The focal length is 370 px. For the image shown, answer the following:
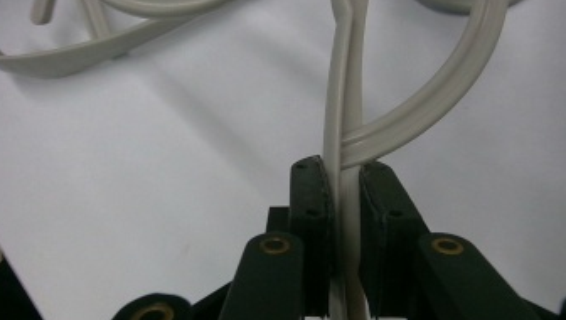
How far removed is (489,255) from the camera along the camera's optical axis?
0.13 m

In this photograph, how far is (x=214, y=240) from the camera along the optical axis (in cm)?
16.0

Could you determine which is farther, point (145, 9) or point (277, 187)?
point (277, 187)

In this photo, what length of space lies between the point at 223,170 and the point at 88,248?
76 mm

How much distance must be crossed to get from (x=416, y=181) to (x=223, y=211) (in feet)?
0.27

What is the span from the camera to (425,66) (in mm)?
150

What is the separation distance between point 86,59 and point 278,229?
0.548 ft

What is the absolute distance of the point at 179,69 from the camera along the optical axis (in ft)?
0.61

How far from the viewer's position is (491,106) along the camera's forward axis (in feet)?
0.45

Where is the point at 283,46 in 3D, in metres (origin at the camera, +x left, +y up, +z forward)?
(-0.001, 0.053, 0.172)

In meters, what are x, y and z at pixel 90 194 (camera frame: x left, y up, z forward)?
(0.095, -0.017, 0.186)

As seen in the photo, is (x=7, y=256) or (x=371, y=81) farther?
(x=7, y=256)

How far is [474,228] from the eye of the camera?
13.0cm

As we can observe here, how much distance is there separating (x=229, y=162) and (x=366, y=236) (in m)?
0.10

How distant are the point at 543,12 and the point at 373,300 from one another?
13.9 centimetres

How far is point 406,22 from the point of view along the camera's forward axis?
0.514 ft

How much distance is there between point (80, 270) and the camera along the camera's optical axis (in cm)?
17.7

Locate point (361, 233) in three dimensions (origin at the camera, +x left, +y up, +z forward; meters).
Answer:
(-0.019, -0.018, 0.087)

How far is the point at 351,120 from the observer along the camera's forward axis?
9.1 cm

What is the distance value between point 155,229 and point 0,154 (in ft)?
0.36

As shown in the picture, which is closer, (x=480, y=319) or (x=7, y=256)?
(x=480, y=319)

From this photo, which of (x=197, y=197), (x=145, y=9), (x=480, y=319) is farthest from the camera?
(x=197, y=197)

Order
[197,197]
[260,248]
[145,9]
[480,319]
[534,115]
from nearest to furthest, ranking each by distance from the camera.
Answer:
[480,319], [260,248], [145,9], [534,115], [197,197]
